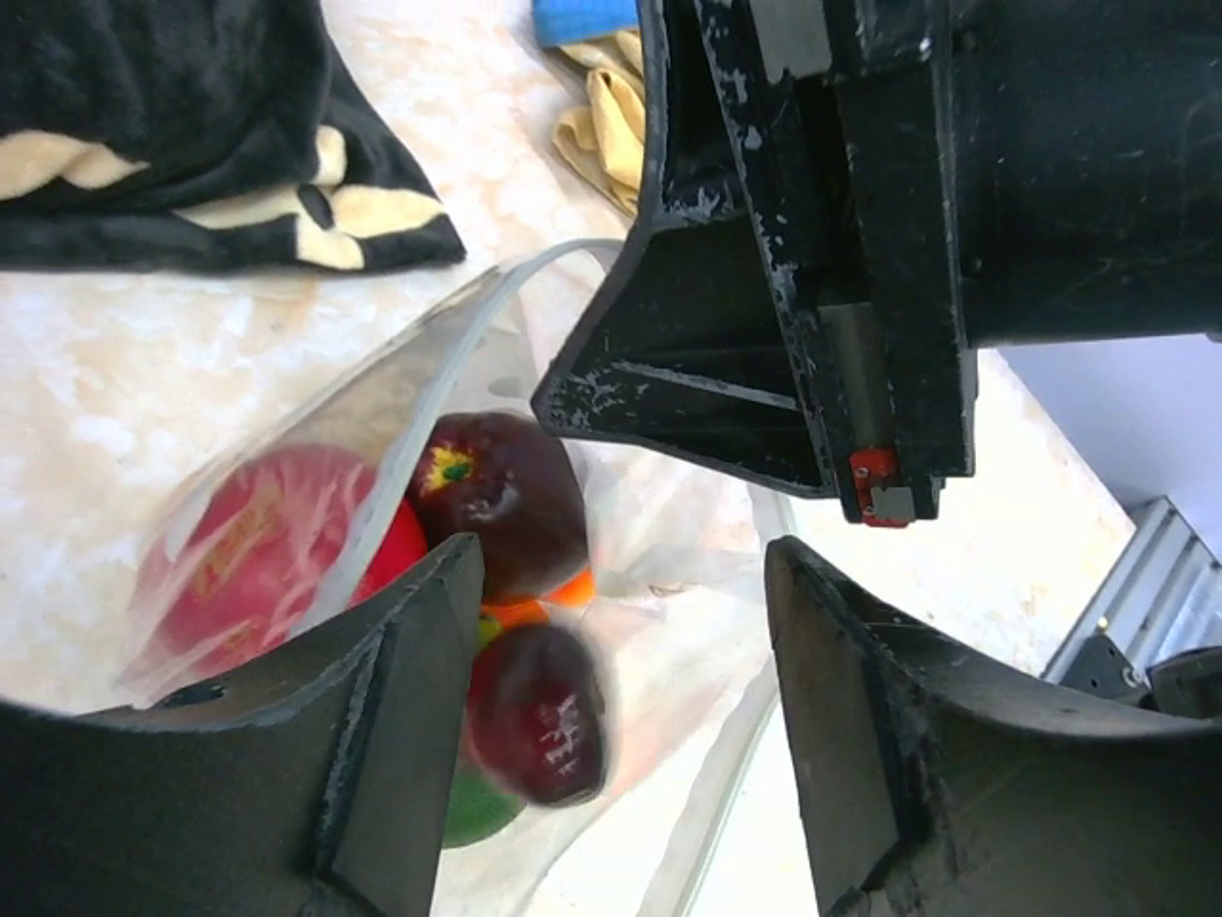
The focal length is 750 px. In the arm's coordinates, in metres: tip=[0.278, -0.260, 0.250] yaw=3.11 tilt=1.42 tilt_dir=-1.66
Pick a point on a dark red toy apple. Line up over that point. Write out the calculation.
Dark red toy apple: pixel (537, 711)
Going straight down, the gripper lands at: (522, 653)
Gap right in the picture ~ 0.005 m
Gap up in the picture ~ -0.016 m
Picture right, in the arm's axes = (cos(yaw), sin(yaw)) = (cos(3.11), sin(3.11)) = (-1.000, 0.032)
Picture up, in the arm's axes = (-sin(yaw), cos(yaw)) = (-0.032, -1.000)
Move = gap right * picture right + gap up * picture up = 0.005 * (-1.000, 0.032) + (-0.016) * (-0.032, -1.000) = (-0.004, 0.016) m
Target = tip + move = (0.278, -0.260) + (-0.004, 0.016) = (0.274, -0.244) m
Distance to move = sqrt((-0.004)**2 + 0.016**2) = 0.016 m
Already lined up (within 0.02 m)? 0.016 < 0.02, so yes
